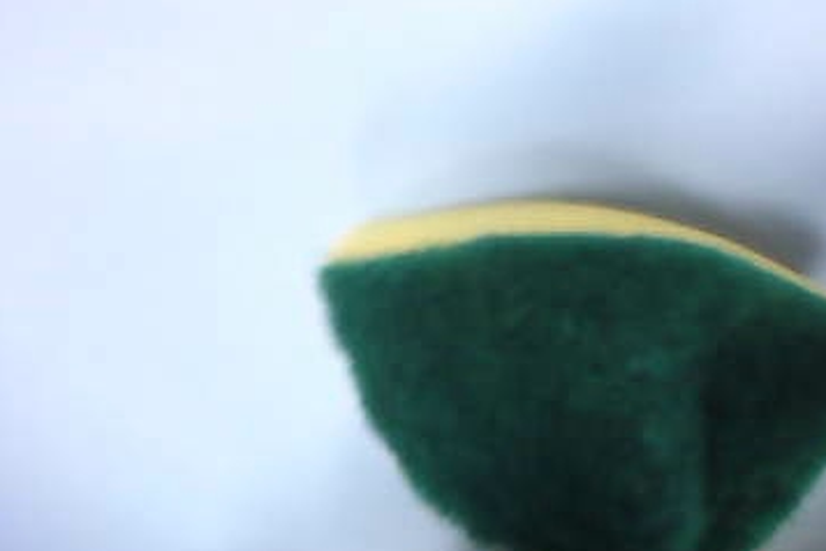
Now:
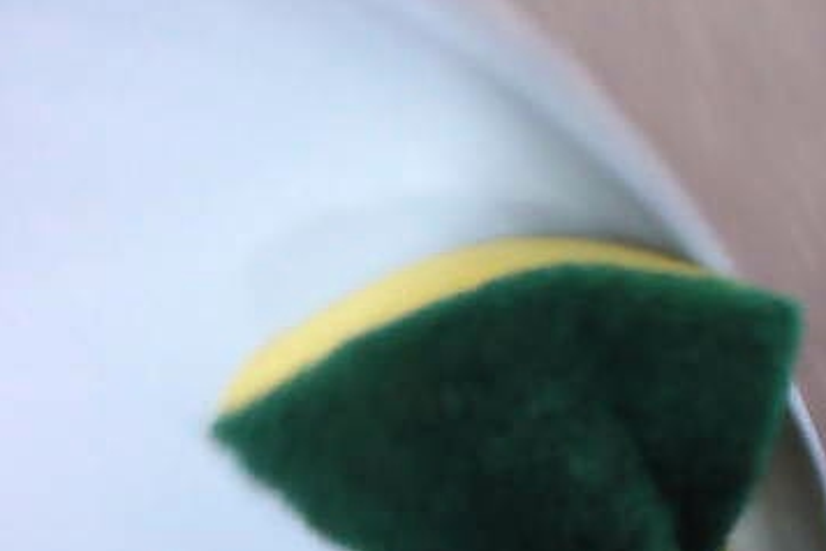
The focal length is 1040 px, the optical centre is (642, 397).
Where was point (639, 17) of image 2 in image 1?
out of view
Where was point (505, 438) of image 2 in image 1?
moved
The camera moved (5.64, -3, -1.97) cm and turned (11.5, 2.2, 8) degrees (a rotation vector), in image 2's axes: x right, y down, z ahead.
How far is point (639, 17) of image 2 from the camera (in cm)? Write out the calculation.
Same point in image 1: out of view, so can't triangulate
Depth by eye ≈ 30.4 cm
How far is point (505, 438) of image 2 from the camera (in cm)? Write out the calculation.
Same point in image 1: it moved, so can't triangulate
Depth by eye ≈ 13.7 cm
